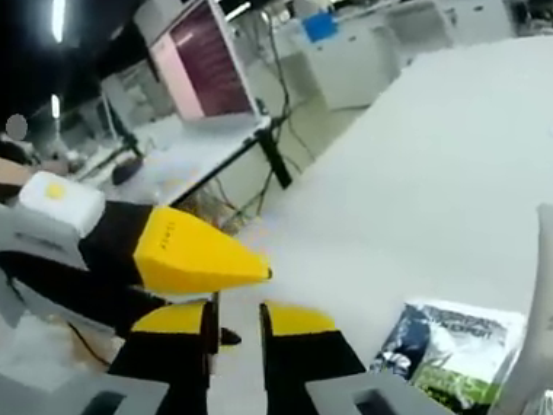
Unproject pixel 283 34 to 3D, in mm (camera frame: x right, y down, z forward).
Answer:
(111, -1818, 2902)

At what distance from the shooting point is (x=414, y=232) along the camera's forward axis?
1.111 feet

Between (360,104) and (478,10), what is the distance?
54.26 inches

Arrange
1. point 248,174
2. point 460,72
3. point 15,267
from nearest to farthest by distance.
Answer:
point 15,267 < point 460,72 < point 248,174

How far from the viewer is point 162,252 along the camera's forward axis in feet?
0.32

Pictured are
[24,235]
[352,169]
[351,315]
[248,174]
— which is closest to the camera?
[24,235]

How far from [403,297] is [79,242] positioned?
278 mm

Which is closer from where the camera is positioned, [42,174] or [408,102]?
[42,174]

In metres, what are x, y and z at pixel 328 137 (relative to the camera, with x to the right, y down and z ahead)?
(0.438, -0.572, 2.506)

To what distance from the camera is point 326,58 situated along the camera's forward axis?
8.300ft

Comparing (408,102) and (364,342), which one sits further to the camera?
(408,102)

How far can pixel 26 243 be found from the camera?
0.09m

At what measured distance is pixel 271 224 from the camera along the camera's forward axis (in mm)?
494

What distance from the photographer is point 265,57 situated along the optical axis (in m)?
3.20

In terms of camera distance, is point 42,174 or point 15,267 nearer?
point 42,174

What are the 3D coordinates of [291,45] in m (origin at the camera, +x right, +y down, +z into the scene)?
(0.195, -1.657, 2.884)

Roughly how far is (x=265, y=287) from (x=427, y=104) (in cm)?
50.6

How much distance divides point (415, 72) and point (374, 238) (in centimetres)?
66.2

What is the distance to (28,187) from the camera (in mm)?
87

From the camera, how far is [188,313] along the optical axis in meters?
0.09

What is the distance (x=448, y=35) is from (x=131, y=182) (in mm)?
1814

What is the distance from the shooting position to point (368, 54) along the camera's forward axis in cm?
217.1

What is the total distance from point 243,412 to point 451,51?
1.05 m
